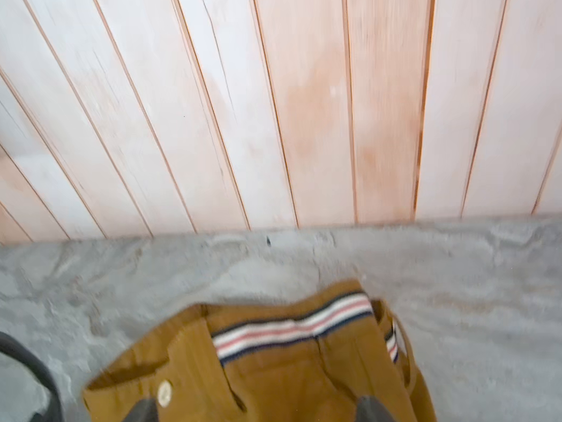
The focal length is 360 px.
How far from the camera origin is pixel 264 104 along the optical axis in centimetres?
35.9

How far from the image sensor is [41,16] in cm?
32.6

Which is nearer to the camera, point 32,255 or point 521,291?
point 521,291

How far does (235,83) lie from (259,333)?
226 mm

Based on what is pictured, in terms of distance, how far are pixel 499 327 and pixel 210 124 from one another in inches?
12.95

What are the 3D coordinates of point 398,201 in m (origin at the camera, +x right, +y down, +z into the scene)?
(0.129, -0.010, 0.409)

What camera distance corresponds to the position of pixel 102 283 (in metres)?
0.459

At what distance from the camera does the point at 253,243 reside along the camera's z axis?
0.452 m

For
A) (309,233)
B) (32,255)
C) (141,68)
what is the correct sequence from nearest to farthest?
(141,68), (309,233), (32,255)

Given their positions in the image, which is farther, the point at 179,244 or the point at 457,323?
the point at 179,244

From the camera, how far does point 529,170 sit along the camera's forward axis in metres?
0.362

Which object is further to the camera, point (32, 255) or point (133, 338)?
point (32, 255)

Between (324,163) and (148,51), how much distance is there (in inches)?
8.10

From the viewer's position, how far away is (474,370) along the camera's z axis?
0.306 meters

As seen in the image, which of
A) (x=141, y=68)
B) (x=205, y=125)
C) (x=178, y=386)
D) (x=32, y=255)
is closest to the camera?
(x=178, y=386)

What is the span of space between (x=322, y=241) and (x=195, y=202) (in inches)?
6.64

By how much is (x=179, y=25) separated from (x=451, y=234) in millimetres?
338

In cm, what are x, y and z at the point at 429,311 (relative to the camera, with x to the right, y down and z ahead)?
(13.9, 8.8, 34.7)

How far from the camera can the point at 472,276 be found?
36.2 centimetres

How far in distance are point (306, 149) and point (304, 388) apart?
0.231 metres

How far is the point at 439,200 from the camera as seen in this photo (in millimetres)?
399

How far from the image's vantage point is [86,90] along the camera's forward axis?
1.221 feet

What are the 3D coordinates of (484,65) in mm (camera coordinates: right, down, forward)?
(165, -111, 305)
